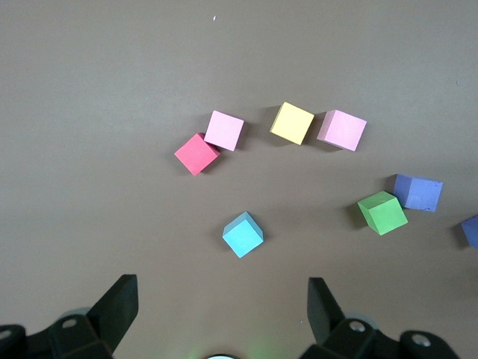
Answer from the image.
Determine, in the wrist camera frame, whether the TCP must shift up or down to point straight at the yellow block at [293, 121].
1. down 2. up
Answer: 2. up
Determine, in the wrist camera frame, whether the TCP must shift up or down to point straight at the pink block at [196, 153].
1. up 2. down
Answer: 1. up
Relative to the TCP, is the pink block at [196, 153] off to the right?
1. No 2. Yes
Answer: 1. No
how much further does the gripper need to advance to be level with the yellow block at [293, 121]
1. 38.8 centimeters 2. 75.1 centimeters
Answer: 1. 38.8 centimeters
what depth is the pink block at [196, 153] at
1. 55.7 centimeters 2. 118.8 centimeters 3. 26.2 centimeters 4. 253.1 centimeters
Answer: 1. 55.7 centimeters
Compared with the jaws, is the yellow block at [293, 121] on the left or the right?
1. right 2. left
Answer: 1. right
